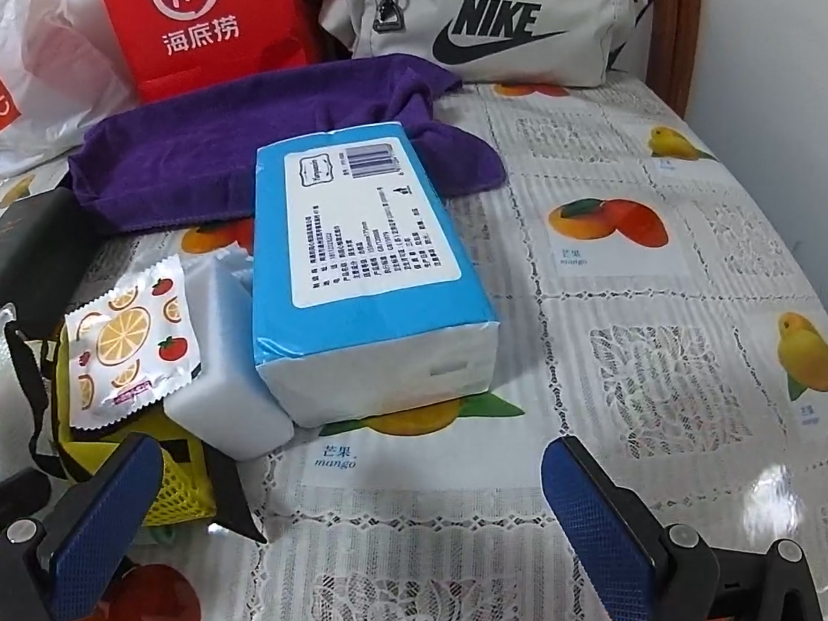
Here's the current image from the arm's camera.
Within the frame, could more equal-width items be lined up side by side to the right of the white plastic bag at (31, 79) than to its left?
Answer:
Yes
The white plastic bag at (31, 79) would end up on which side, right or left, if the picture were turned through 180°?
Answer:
Right
